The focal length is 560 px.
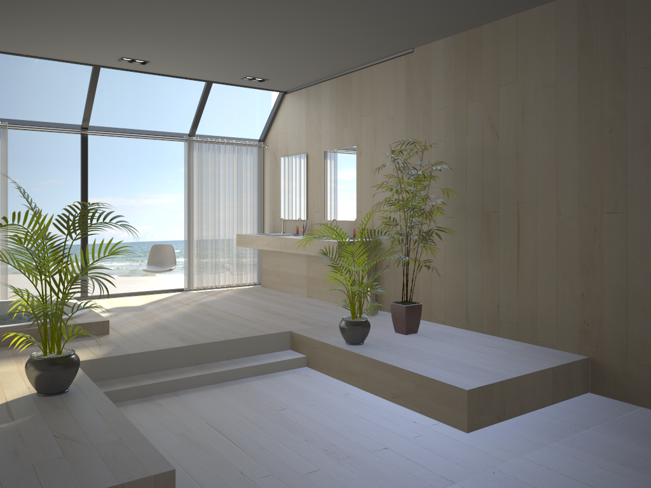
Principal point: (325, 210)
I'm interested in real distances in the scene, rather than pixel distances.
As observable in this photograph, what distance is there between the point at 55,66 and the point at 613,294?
16246mm

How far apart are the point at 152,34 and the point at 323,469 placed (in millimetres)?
4140

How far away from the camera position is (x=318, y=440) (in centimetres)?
333

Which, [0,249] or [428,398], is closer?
[428,398]

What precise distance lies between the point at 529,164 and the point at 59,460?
387cm

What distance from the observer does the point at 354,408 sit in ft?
12.7

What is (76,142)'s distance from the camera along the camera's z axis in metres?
16.4

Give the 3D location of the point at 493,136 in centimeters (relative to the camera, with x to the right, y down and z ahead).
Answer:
(147, -65, 494)

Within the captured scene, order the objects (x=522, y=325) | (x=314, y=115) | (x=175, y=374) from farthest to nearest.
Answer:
(x=314, y=115) → (x=522, y=325) → (x=175, y=374)

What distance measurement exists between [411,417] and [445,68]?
3.26 meters

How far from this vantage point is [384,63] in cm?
612

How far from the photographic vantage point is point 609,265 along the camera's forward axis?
408cm

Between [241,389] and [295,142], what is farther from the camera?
[295,142]

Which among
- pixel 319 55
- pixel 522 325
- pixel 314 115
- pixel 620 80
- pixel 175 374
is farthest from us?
pixel 314 115

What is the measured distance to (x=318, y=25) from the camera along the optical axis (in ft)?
16.5

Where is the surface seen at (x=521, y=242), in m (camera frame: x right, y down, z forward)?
(1.64, 0.27, 4.70)

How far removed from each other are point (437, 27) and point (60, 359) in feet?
13.2

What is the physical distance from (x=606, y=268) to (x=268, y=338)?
2799mm

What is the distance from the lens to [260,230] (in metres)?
8.21

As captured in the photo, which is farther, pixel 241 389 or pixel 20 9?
pixel 20 9

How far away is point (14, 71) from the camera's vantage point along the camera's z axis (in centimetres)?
1554

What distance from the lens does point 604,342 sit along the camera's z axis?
13.5 feet

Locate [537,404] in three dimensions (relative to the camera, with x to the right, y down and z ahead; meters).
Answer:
(1.45, 1.33, 3.84)
